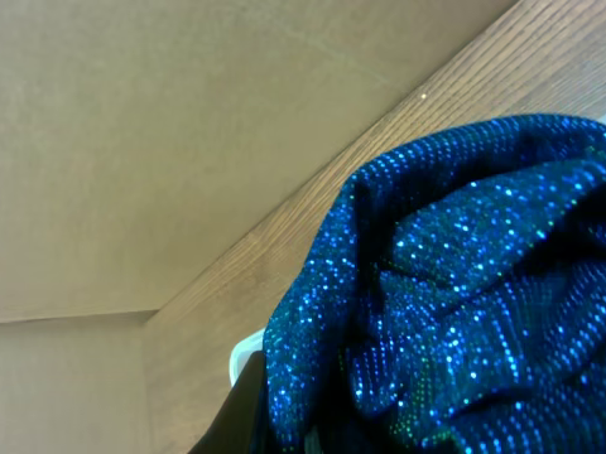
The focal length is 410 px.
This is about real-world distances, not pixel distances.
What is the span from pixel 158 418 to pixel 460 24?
85.5 centimetres

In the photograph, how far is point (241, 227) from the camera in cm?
60.8

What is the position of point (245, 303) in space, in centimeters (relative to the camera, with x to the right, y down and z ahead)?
(-8.7, 11.5, 61.8)

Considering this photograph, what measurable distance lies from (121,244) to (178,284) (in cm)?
21.1

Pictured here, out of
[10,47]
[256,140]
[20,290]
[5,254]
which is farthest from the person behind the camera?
[20,290]

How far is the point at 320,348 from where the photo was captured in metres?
0.081

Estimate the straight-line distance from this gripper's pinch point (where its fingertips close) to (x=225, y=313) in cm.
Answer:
58.8

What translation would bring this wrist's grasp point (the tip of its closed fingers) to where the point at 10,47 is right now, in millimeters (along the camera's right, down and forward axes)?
(-198, -159, 177)

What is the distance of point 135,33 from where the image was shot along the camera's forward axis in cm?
28.9

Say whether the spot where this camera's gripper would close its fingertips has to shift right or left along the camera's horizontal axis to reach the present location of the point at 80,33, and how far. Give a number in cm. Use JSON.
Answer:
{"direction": "left", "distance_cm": 15.1}

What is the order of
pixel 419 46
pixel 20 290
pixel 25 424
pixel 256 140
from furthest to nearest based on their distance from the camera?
1. pixel 25 424
2. pixel 20 290
3. pixel 256 140
4. pixel 419 46

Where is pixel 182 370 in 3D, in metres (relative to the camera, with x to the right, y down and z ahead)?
(-0.227, 0.269, 0.758)

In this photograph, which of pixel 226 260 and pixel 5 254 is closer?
pixel 5 254

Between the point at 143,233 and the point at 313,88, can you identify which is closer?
the point at 313,88

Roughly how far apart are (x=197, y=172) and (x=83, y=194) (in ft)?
0.414

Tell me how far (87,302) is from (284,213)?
410 millimetres

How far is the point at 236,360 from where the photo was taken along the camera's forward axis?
37.5 cm

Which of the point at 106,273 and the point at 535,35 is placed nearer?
the point at 535,35

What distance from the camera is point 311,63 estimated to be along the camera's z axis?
358mm

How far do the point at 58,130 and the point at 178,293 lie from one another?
0.492m

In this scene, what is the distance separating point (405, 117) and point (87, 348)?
78.7 centimetres

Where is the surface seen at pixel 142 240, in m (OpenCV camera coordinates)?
(-0.225, 0.018, 0.563)

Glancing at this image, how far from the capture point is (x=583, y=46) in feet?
1.018

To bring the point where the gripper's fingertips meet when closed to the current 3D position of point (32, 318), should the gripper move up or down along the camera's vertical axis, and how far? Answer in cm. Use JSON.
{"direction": "down", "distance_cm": 13.0}

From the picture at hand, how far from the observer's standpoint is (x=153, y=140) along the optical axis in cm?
39.3

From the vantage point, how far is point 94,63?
0.300 meters

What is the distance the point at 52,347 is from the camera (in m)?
0.792
